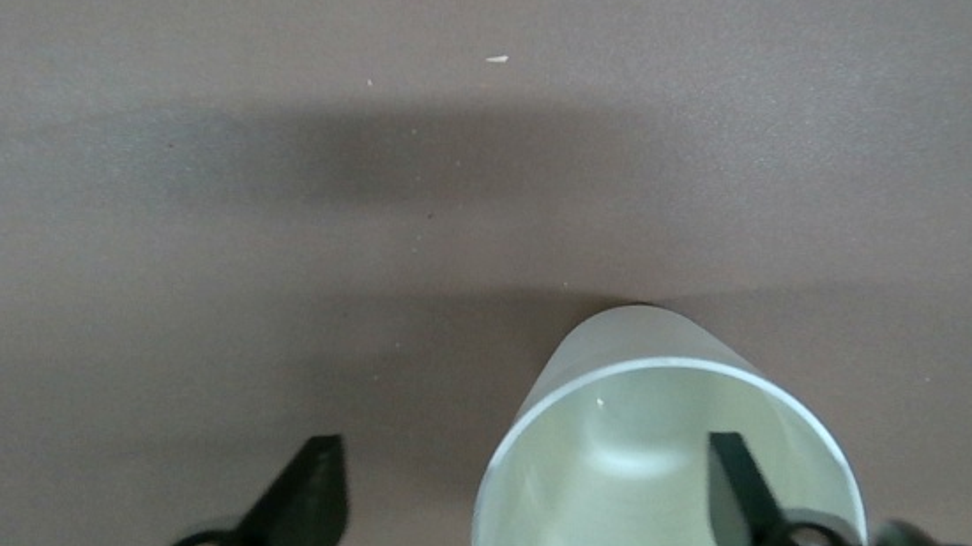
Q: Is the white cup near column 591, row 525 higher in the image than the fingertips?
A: No
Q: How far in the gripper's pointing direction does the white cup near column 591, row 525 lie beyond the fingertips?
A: Roughly 12 mm
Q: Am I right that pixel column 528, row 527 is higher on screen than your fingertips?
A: No
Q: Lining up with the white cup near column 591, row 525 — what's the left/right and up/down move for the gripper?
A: Right by 16 mm, down by 27 mm
